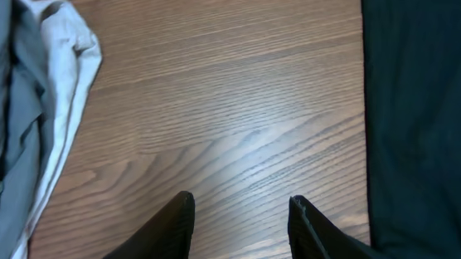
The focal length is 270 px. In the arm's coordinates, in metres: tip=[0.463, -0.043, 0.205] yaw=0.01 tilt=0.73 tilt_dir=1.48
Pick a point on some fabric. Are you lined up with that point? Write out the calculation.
Fabric: pixel (70, 39)
Going straight down, the gripper lands at: (223, 191)
Error right in the image ~ -0.170 m
Error up in the image ~ 0.156 m
Image right, in the arm's axes = (cos(yaw), sin(yaw)) = (cos(0.01), sin(0.01)) = (1.000, 0.010)
Image up, in the arm's axes = (-sin(yaw), cos(yaw)) = (-0.010, 1.000)
Move = error right * image right + error up * image up = -0.170 * (1.000, 0.010) + 0.156 * (-0.010, 1.000) = (-0.172, 0.154) m
New position = tip + move = (0.463, -0.043) + (-0.172, 0.154) = (0.291, 0.111) m
Distance to move = sqrt((-0.172)**2 + 0.154**2) = 0.231 m
Lined up (within 0.02 m)? 0.231 >= 0.02, so no
